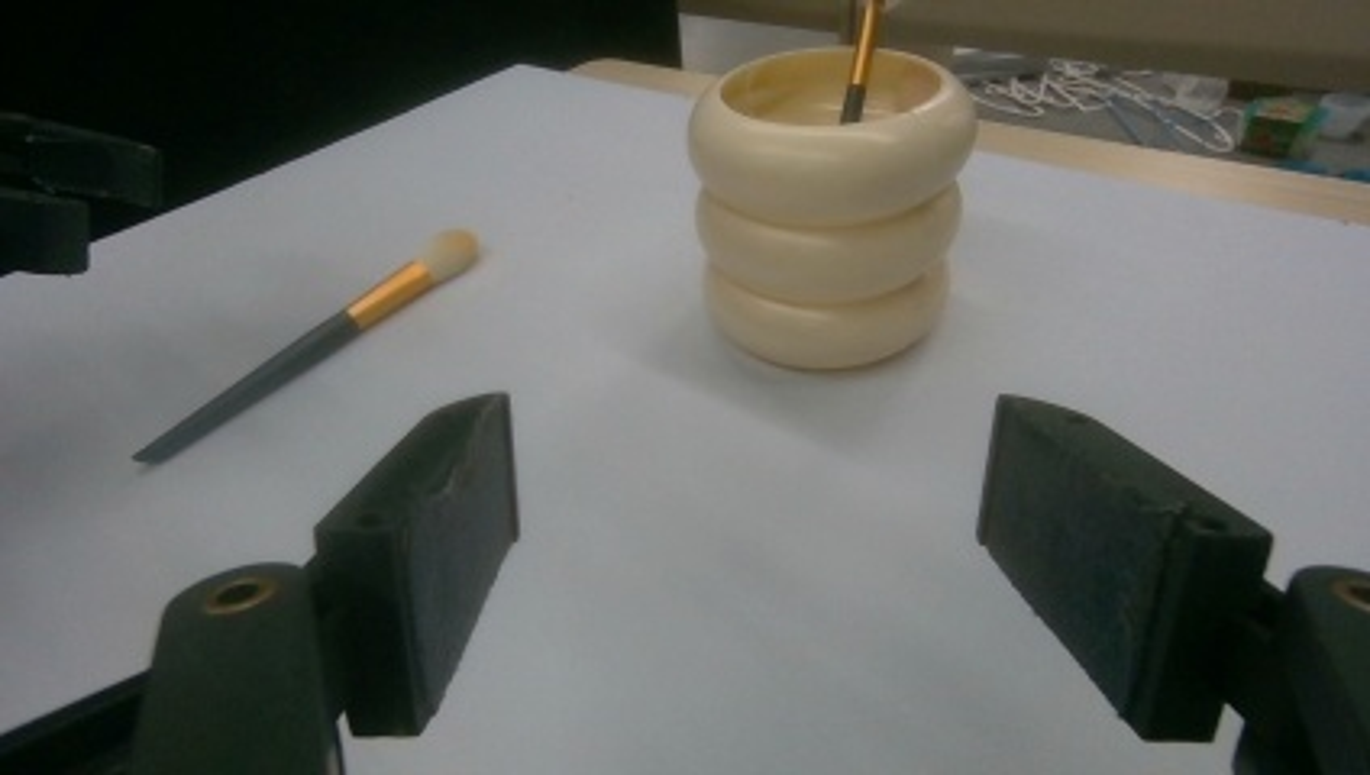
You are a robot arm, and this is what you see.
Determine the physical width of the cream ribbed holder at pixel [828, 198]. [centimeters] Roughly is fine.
10
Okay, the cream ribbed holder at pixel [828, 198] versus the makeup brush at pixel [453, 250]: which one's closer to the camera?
cream ribbed holder
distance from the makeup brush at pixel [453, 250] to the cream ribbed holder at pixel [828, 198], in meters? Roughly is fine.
0.22
